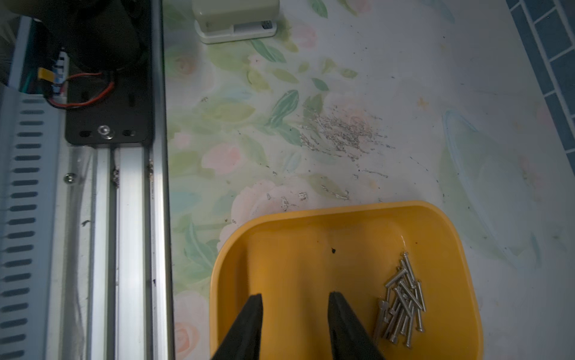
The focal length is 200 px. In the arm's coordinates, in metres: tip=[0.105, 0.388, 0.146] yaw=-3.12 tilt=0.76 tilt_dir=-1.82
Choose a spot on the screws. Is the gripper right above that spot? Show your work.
Screws: pixel (401, 304)
Spot straight below the gripper: (261, 270)
Error right in the image ≈ 0.172 m
Error up in the image ≈ -0.040 m
Image right, in the arm's axes = (cos(yaw), sin(yaw)) = (cos(-3.12), sin(-3.12)) = (-1.000, -0.022)
Image up, in the arm's axes = (-sin(yaw), cos(yaw)) = (0.022, -1.000)
Move = error right × image right + error up × image up = 0.172 × (-1.000, -0.022) + (-0.040) × (0.022, -1.000) = (-0.173, 0.036) m
Target = tip + move = (0.105, 0.388) + (-0.173, 0.036) = (-0.068, 0.424) m
Length of the move = √((-0.173)² + 0.036²) = 0.177 m
Lined up (within 0.02 m)? 0.177 ≥ 0.02, so no
